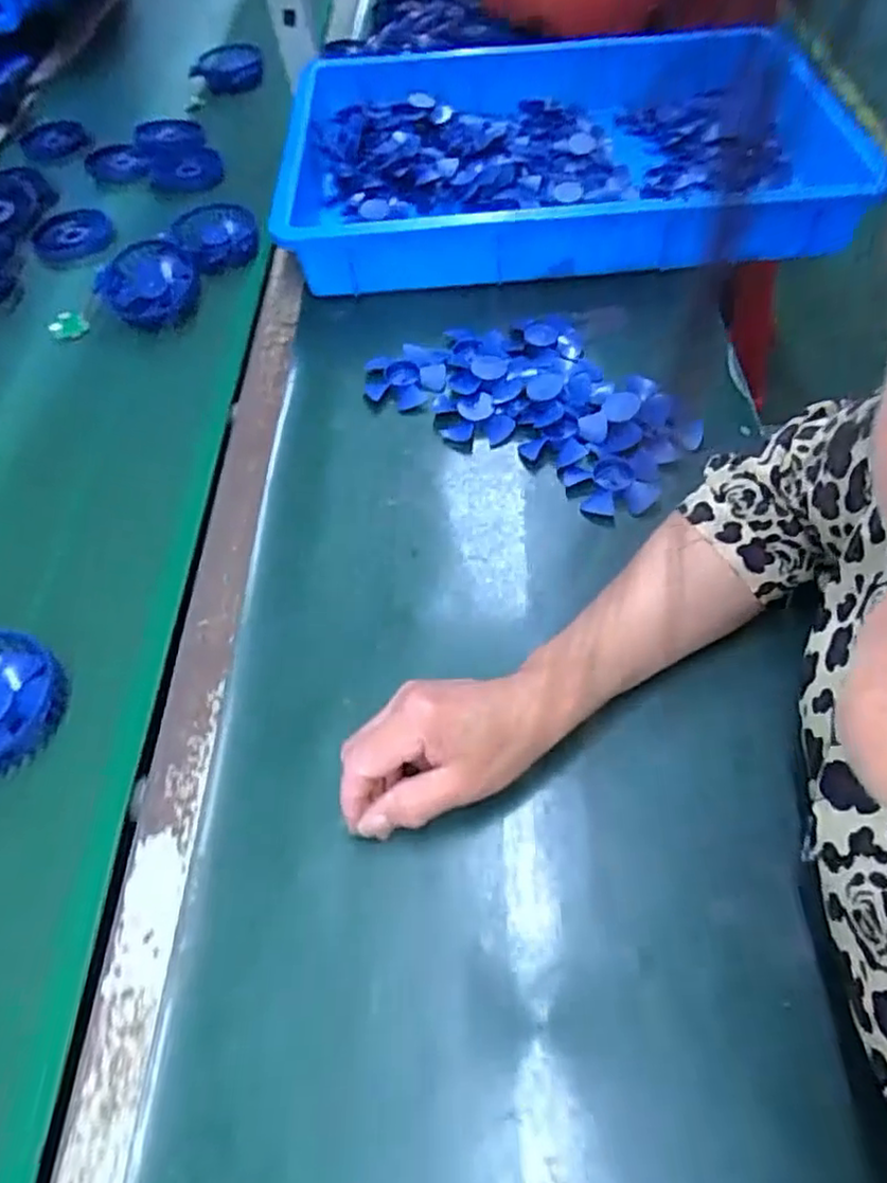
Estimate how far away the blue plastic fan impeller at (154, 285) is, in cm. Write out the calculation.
Opposite edges: (93, 285), (201, 284)
Real size ≈ 10.6 cm
Apparent size = √((201 - 93)² + (285 - 284)²) = 108 px
Focal length ≈ 700 px
Distance from the camera = focal length · real size / apparent size = 700 · 10.6 / 108 = 68.7 cm
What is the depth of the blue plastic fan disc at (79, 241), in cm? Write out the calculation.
Opposite edges: (33, 249), (113, 222)
Real size ≈ 9.4 cm
Apparent size = √((113 - 33)² + (249 - 222)²) = 84 px
Distance from the camera = focal length · real size / apparent size = 700 · 9.4 / 84 = 78.3 cm
